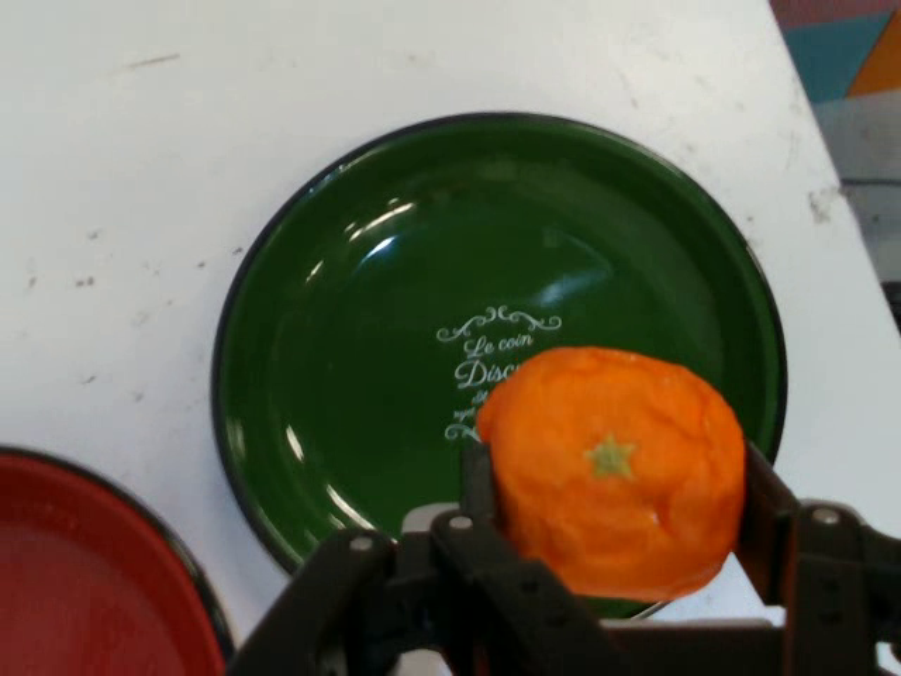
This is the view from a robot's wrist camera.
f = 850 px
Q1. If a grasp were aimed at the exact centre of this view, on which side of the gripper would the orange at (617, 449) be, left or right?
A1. right

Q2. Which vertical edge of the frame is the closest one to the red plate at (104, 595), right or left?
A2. left

